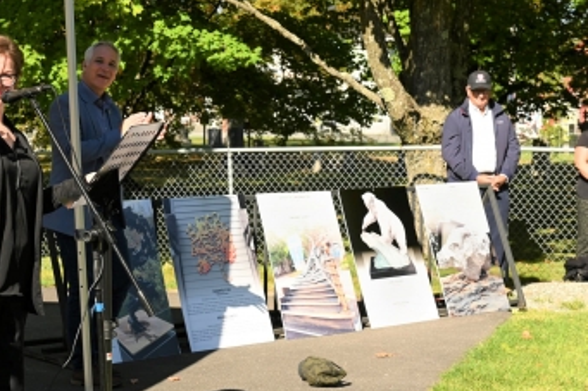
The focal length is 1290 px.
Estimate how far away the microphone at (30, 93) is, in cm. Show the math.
Edges: (2, 99), (51, 85)
Real span across the view: about 20.6 cm
Span in the image = sqrt((51 - 2)^2 + (99 - 85)^2) = 51 px
Depth = focal length * real span / span in the image = 1290 * 20.6 / 51 = 521.1 cm
